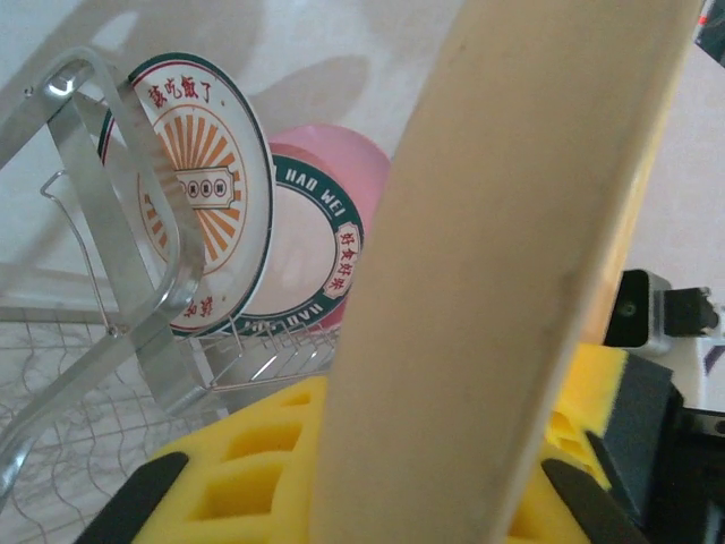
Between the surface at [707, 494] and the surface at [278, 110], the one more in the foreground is the surface at [707, 494].
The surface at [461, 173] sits 6.0 cm from the camera.
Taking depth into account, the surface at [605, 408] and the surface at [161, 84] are 30.2 cm apart.
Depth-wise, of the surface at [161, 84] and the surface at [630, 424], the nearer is the surface at [630, 424].
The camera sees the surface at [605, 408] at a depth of 15.1 cm.
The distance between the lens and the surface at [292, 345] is 35.3 cm.
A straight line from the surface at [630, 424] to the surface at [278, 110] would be 49.2 cm long.
